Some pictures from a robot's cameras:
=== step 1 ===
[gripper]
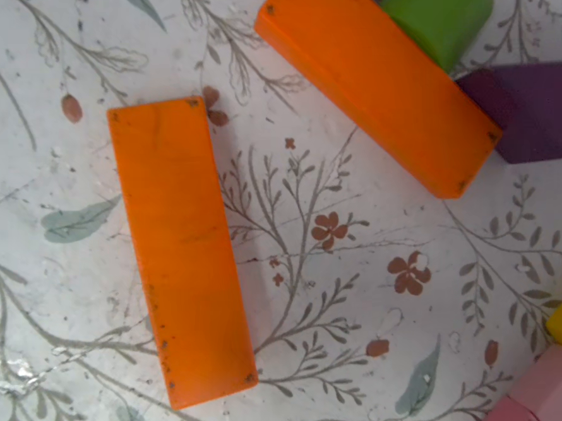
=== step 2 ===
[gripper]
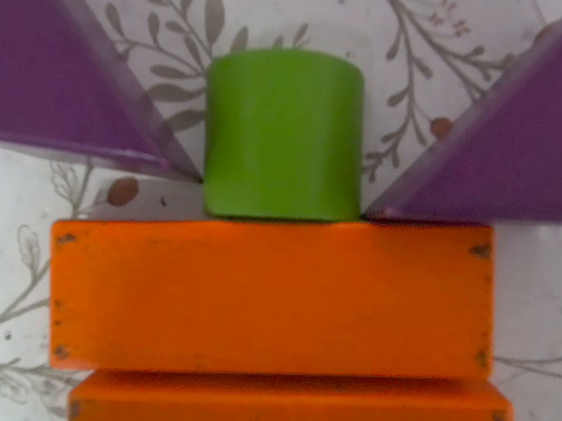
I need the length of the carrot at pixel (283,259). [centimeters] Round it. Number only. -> 9
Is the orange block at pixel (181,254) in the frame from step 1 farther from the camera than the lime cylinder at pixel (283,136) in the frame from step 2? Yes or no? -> Yes
